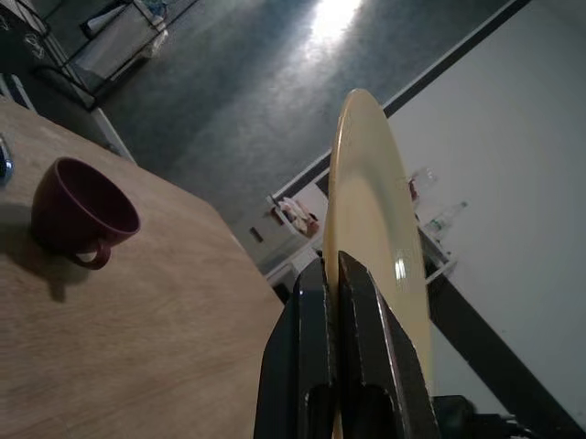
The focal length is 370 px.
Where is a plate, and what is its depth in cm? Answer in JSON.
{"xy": [371, 238], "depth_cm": 19.5}
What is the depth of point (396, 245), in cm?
22.6
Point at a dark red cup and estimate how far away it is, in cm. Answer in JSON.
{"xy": [81, 212], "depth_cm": 31.9}
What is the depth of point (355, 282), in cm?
8.9
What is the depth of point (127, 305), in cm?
40.0
